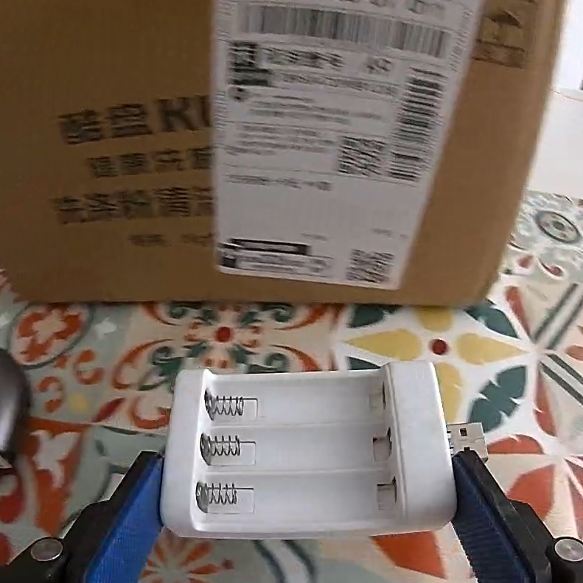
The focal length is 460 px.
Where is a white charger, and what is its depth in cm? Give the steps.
Location: (331, 451)
Edge pixels: (164, 457), (448, 446)
Apparent span = sqrt((448 - 164)^2 + (457 - 446)^2) = 284 px
Real span ≈ 7.4 cm
Distance from the camera = focal length * real span / apparent span = 460 * 7.4 / 284 = 12.0 cm
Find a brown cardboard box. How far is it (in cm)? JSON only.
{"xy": [49, 75], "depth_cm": 11.5}
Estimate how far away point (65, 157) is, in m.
0.141
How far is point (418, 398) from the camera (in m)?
0.119
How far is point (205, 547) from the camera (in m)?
0.138
